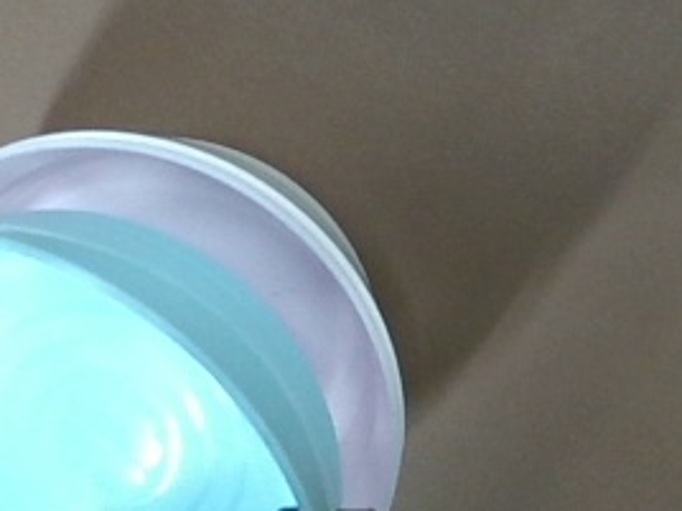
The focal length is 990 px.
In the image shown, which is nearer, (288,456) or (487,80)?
(288,456)

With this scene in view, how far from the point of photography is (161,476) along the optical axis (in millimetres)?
192

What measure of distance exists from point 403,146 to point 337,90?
0.020m

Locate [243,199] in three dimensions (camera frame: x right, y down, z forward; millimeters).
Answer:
(-22, -13, 229)

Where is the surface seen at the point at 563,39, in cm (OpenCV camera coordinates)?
(5.0, -4.8, 21.5)

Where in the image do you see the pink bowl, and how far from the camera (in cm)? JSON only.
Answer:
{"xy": [367, 382], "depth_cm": 23.2}

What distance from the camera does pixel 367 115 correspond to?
0.227m

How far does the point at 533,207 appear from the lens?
0.745 feet

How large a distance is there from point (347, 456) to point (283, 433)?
7.7 cm

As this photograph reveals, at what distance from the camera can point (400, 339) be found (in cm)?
24.1

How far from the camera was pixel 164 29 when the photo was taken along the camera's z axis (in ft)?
0.752

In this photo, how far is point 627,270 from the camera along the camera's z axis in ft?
0.749

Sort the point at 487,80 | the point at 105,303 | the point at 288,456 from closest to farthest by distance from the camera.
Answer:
the point at 288,456
the point at 105,303
the point at 487,80

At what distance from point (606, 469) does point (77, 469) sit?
0.127 meters

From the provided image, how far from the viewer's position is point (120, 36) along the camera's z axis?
0.231 m

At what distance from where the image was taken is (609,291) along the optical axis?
0.756ft

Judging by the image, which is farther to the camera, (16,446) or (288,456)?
(16,446)

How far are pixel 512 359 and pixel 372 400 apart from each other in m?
0.036
